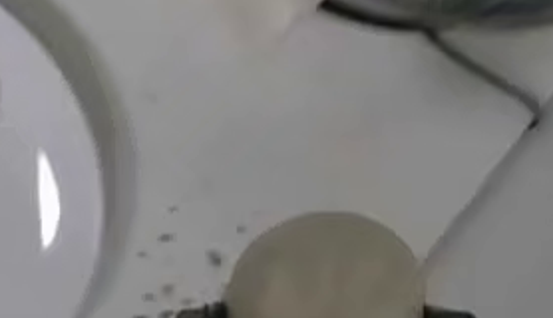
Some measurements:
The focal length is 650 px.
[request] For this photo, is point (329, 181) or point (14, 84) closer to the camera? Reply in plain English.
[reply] Point (14, 84) is nearer.
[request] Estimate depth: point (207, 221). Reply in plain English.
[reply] Looks like 51.1 cm.
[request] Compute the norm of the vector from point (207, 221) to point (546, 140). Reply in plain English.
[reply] Somewhere around 30.5 cm.
